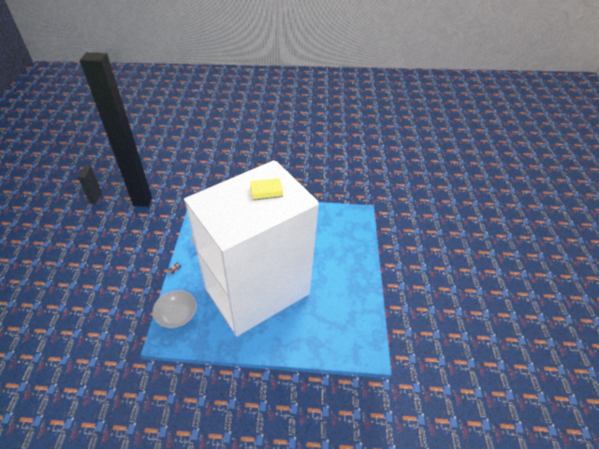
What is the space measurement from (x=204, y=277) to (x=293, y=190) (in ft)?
1.647

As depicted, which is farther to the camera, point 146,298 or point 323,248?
point 146,298

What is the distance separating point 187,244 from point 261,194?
0.645 metres

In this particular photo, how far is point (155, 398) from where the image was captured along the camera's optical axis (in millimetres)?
2125

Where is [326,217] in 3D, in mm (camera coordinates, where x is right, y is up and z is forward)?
(115, 31, 1852)

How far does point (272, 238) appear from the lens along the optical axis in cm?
119.8

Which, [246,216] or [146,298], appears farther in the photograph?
[146,298]

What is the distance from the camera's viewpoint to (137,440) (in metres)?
1.987

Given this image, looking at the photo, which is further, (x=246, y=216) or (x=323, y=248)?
(x=323, y=248)

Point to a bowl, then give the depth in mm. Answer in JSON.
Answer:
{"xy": [174, 309], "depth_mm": 1504}

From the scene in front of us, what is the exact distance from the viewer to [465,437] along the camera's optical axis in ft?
6.820

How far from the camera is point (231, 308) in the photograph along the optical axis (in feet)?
4.290

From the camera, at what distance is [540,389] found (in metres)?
2.259

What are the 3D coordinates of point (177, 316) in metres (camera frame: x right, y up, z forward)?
(-0.445, -0.334, 1.484)

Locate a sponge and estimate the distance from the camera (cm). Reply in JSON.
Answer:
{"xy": [266, 189], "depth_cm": 121.7}

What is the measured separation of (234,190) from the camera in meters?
1.251

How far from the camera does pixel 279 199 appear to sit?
123.0 cm

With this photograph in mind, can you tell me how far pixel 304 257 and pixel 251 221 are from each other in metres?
0.287

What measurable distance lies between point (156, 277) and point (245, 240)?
1718mm
